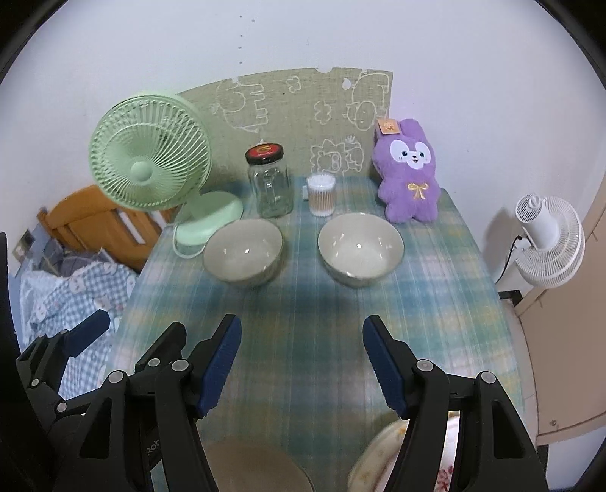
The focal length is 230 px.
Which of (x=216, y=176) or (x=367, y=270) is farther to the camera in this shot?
(x=216, y=176)

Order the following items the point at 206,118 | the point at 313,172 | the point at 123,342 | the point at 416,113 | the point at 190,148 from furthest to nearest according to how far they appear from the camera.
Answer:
the point at 313,172
the point at 206,118
the point at 416,113
the point at 123,342
the point at 190,148

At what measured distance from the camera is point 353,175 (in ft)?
1.749

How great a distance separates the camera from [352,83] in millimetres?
360

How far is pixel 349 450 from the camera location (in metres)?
0.204

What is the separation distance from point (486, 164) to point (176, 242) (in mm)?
799

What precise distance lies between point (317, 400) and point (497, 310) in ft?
1.088

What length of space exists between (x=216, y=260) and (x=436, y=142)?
534mm

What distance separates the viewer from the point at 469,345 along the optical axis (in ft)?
0.867

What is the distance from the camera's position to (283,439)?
0.221 metres

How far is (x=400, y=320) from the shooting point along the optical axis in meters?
0.309

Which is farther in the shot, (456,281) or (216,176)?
(216,176)

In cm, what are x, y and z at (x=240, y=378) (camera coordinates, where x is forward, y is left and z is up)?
(27.7, 8.2, -15.9)

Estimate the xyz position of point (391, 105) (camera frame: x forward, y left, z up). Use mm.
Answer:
(384, -189, 323)

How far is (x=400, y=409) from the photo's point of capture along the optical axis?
0.202 feet

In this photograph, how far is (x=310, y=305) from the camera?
34.2 cm

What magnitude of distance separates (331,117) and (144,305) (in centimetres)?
52.9
